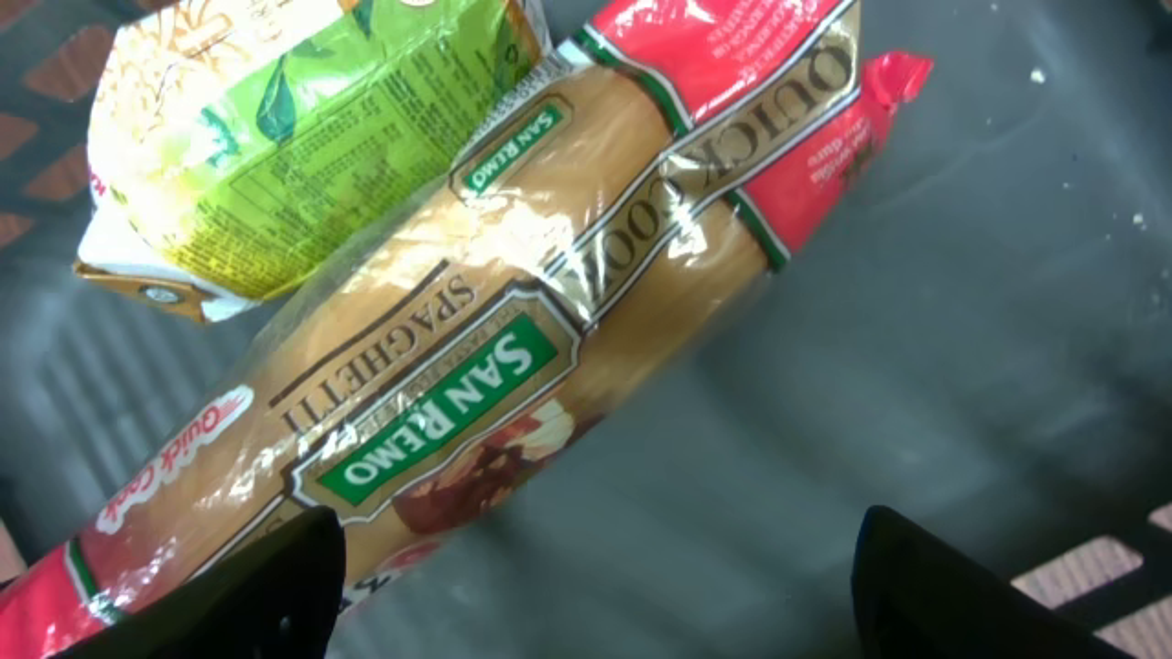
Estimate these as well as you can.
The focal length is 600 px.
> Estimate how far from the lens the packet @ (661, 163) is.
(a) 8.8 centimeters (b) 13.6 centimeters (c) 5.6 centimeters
b
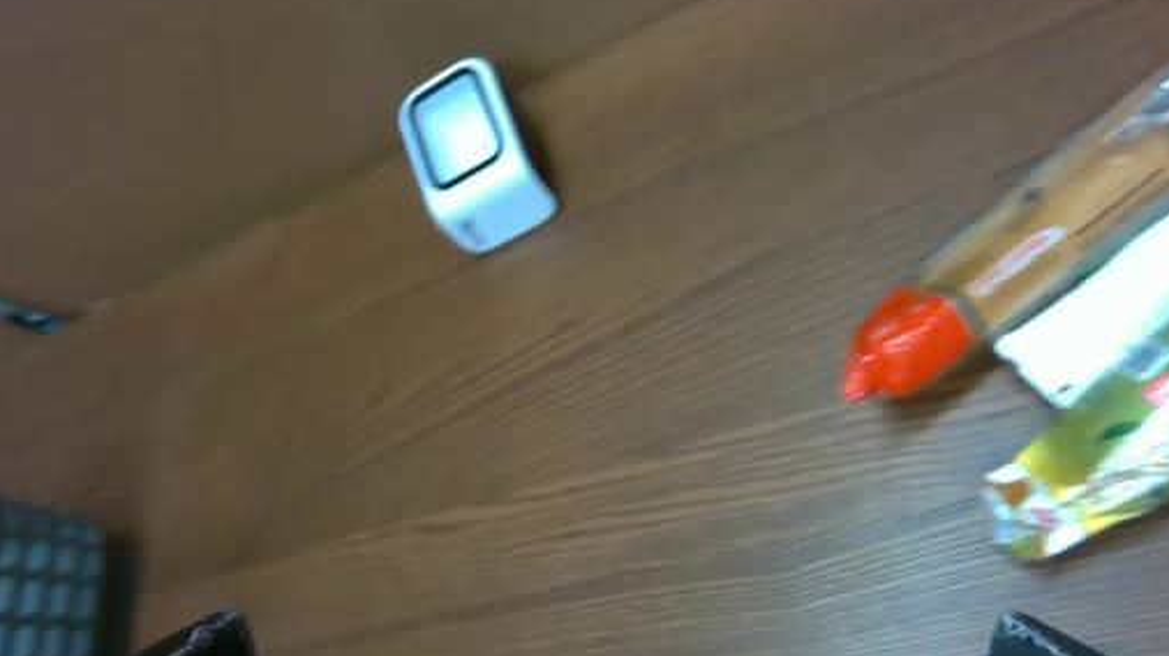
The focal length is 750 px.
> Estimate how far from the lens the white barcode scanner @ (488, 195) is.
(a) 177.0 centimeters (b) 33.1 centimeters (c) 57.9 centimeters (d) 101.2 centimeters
c
